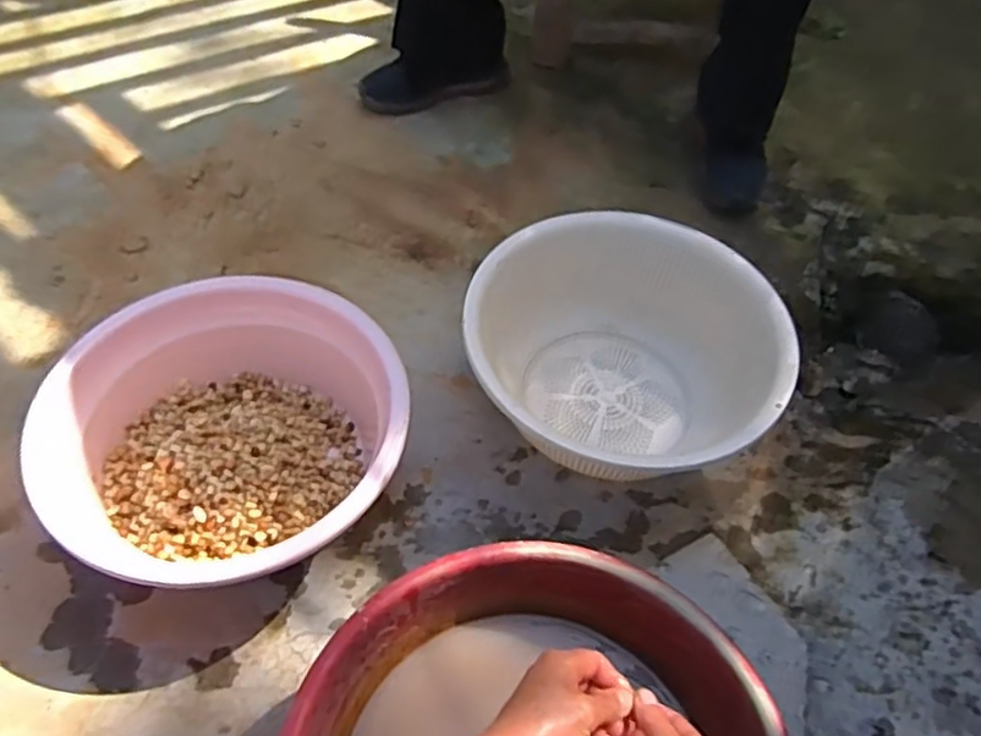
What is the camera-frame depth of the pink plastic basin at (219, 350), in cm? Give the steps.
Opposite edges: (22, 432), (409, 432)
Physical size across the line of sight ≈ 42.2 cm
Size in pixels = 409 - 22 = 387 px
Focal length ≈ 750 px
Depth = focal length × physical size / size in pixels = 750 × 42.2 / 387 = 81.8 cm
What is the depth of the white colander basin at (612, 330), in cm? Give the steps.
Opposite edges: (462, 341), (798, 341)
Physical size across the line of sight ≈ 40.0 cm
Size in pixels = 798 - 462 = 336 px
Depth = focal length × physical size / size in pixels = 750 × 40.0 / 336 = 89.3 cm
